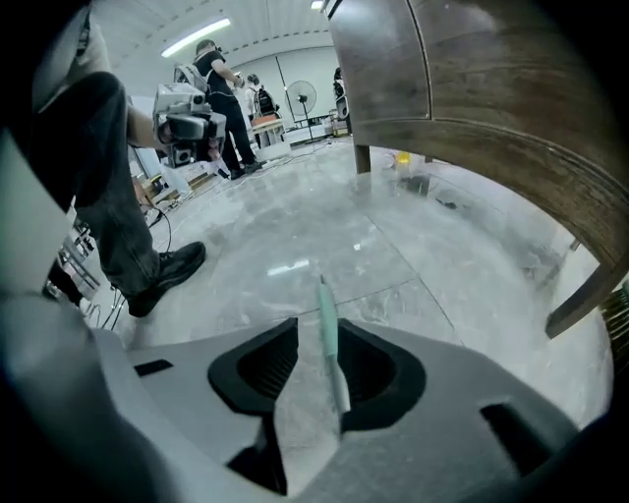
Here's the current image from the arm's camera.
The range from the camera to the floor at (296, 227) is 39.0 cm.
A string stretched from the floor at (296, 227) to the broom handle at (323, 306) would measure 24.1 cm.
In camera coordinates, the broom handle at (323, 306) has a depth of 20.0 cm.
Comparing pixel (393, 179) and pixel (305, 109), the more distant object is pixel (305, 109).
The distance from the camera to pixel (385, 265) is 23.8 cm.
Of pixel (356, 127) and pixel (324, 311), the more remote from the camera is pixel (356, 127).
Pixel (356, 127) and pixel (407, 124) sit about 27.5 cm from each other.
